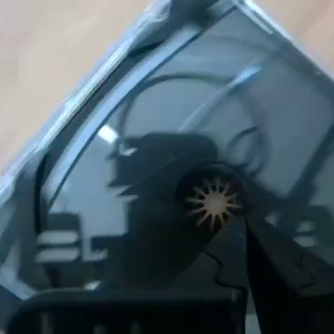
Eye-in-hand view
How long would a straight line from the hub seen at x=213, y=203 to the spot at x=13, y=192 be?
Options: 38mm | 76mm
76mm
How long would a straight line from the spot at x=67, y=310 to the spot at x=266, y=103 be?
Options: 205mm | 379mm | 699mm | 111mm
111mm
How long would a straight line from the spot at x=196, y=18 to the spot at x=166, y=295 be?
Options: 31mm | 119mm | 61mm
119mm
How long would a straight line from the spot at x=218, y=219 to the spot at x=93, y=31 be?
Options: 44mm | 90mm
90mm
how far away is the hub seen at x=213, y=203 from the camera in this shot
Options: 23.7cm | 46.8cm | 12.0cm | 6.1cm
12.0cm
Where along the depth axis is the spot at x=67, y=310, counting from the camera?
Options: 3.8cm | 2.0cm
3.8cm
